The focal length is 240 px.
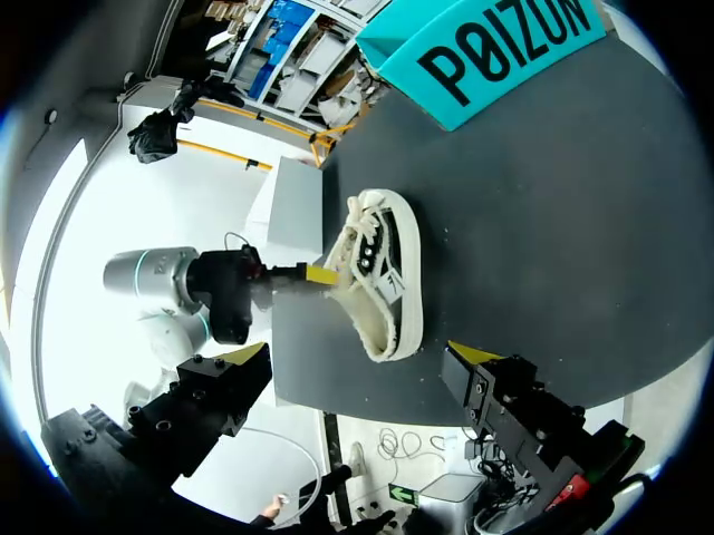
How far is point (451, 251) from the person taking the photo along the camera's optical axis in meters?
0.284

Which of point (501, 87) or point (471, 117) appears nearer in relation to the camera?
point (501, 87)

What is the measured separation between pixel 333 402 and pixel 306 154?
2329 millimetres

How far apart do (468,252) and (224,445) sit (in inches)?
70.73

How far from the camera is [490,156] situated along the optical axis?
24.9cm

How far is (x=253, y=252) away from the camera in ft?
0.802

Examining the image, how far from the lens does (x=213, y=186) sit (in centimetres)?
160.8

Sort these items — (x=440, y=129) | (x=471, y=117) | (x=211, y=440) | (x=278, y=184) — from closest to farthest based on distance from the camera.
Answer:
(x=211, y=440) → (x=471, y=117) → (x=440, y=129) → (x=278, y=184)

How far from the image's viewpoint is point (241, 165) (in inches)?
71.50

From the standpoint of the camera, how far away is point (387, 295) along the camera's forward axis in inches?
11.34

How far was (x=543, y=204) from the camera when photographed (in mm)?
187

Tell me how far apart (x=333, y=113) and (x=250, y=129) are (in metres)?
0.882

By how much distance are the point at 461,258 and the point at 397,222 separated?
0.100 m

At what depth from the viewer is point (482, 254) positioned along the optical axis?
246 millimetres

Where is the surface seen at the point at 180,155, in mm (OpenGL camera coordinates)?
(-1549, 951, -1469)

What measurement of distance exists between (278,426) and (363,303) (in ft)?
5.410

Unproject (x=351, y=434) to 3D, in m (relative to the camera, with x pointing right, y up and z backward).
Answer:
(-0.035, -1.248, -1.398)

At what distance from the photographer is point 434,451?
878mm

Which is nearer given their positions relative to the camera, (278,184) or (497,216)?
(497,216)

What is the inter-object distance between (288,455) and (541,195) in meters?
1.989

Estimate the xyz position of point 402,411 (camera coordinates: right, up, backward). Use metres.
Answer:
(0.065, -0.213, -0.286)

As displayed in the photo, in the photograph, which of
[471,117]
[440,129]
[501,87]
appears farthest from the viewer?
[440,129]

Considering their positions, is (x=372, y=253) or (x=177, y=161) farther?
(x=177, y=161)
